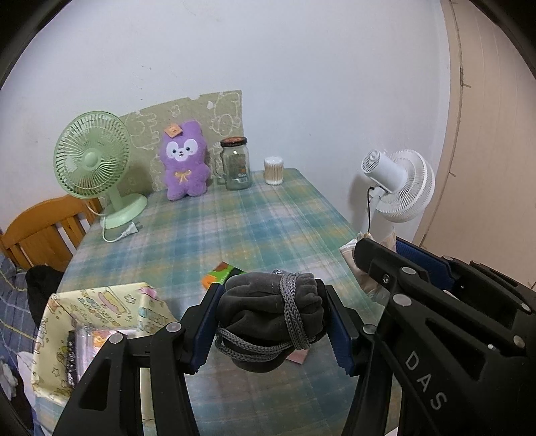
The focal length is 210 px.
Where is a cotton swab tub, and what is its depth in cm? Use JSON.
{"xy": [274, 171], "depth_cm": 55.8}
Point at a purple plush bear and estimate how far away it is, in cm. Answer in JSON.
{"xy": [184, 161], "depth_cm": 49.3}
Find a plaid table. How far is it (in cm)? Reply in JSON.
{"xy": [235, 228], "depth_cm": 42.7}
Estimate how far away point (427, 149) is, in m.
0.790
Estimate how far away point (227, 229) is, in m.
0.425
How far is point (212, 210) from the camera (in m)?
0.486
